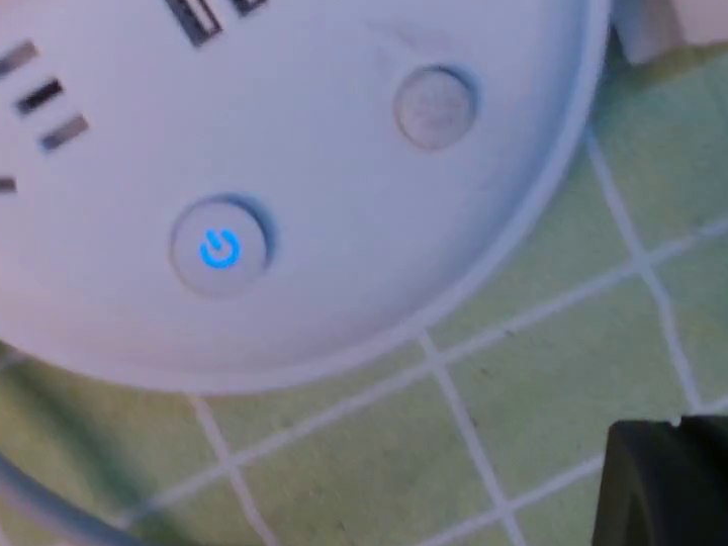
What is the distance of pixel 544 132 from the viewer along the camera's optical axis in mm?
180

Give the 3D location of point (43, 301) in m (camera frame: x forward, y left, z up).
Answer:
(0.170, 0.060, -0.005)

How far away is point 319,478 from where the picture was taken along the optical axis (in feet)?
0.708

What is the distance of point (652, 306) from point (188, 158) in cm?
11.8

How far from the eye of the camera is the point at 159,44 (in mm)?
160

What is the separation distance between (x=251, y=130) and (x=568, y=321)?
0.304 ft

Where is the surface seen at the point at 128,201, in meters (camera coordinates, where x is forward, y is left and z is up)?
(0.167, 0.043, 0.013)

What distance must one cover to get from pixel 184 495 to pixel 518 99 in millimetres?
116

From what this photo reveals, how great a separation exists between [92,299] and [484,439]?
101 mm

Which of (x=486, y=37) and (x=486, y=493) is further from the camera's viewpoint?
(x=486, y=493)

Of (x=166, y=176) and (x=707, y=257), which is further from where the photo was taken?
(x=707, y=257)

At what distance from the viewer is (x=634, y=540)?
0.105m

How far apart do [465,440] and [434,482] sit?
0.013m

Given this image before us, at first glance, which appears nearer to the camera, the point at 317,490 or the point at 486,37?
the point at 486,37

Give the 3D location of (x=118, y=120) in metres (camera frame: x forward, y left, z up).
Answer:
(0.162, 0.044, 0.027)

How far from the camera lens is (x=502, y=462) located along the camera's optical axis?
22.4cm

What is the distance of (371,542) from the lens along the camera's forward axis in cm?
22.3

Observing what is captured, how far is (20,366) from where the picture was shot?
0.195 metres

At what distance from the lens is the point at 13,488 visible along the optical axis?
196 millimetres

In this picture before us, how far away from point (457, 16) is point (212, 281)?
68mm

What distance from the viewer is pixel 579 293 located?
21.5 cm
